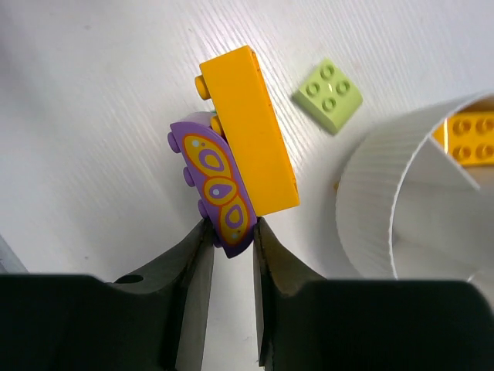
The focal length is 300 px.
From the image, the width of the green brick seen at (x=328, y=96) is estimated at 4.4 cm.
The green brick seen at (x=328, y=96) appears at a camera distance of 22.1 cm.
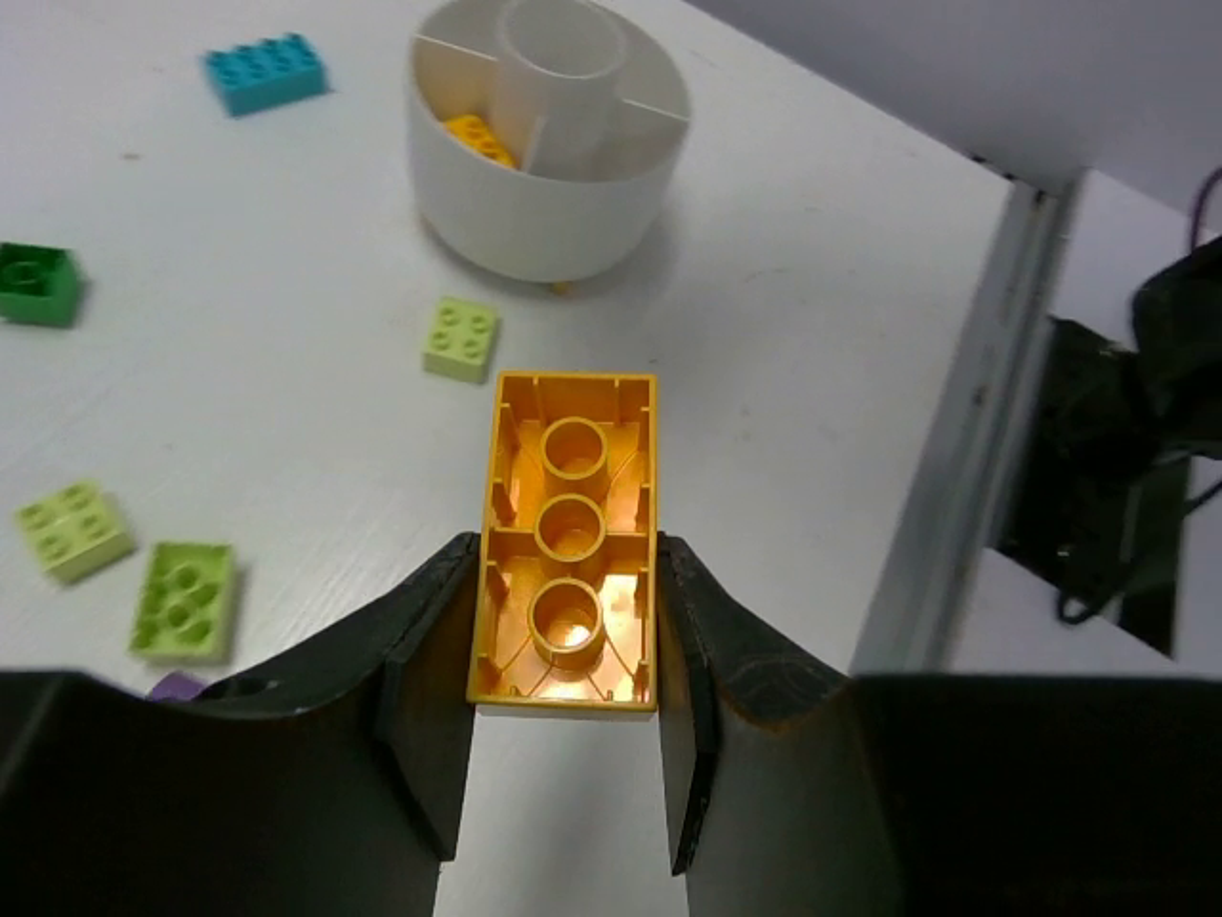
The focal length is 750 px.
From the image, the width of the orange lego seen at (x=566, y=639) is estimated at 3.2 cm.
The green brick seen at (x=73, y=530) appears at a camera distance of 31.1 cm.
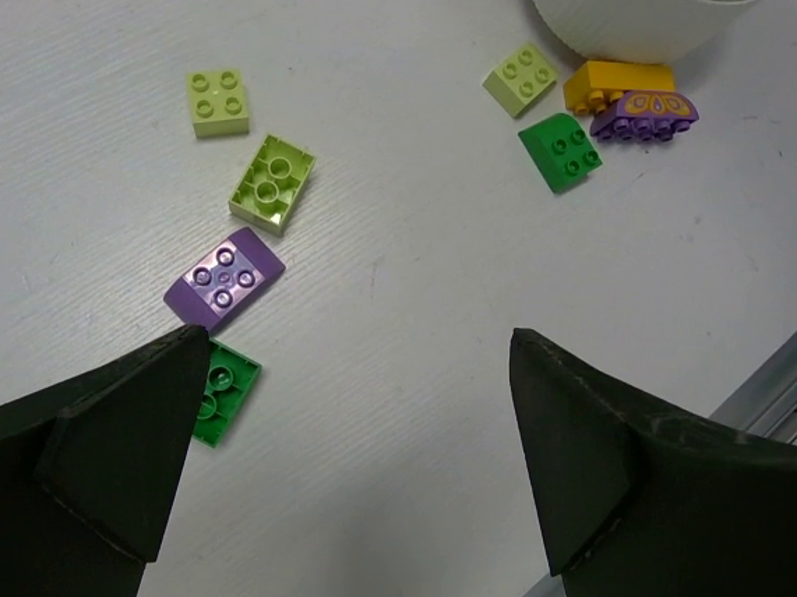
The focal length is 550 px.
The green brick seen at (x=559, y=145) appears at a camera distance of 35.6 cm.
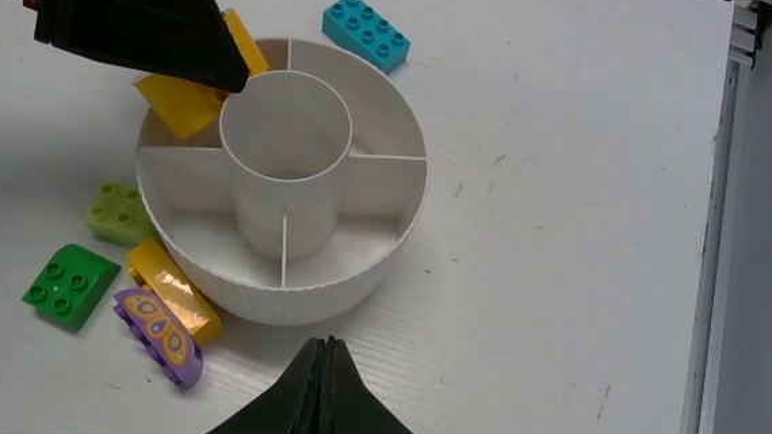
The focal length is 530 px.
The dark green lego seen at (x=75, y=278) appears at a camera distance of 31.4 cm.
